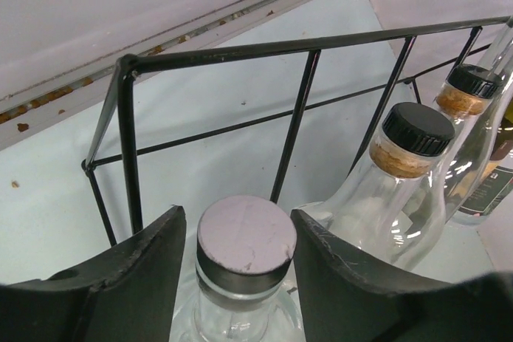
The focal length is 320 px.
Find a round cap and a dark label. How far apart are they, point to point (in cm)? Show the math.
Round cap: pixel (418, 129), depth ~ 13.0 cm
Dark label: pixel (503, 177), depth ~ 38.8 cm
Offset in the image plane ~ 25.3 cm
Depth offset = 38.8 - 13.0 = 25.8 cm
Distance = sqrt(offset in the image plane**2 + depth offset**2) = sqrt(25.3**2 + 25.8**2) = 36.1 cm
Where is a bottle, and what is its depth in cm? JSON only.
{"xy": [238, 317], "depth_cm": 11.5}
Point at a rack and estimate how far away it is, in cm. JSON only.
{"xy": [134, 66], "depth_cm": 9.3}
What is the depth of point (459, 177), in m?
0.294
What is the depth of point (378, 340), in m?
0.058
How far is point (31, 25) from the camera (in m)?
0.255
